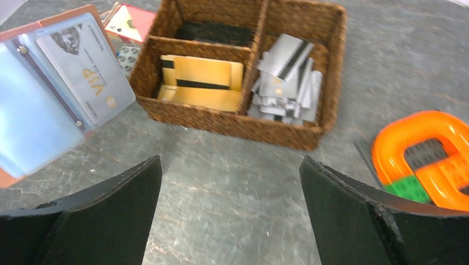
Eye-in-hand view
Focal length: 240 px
<question>Scanning sideways across the image, starting from which edge, right or left, would the basket @ 309,20 turn up later?</question>
<answer>Left.</answer>
<question>Panning which way, right or left, would carry the basket @ 309,20 out of view before it ever reaches the centre?</question>
<answer>Left.</answer>
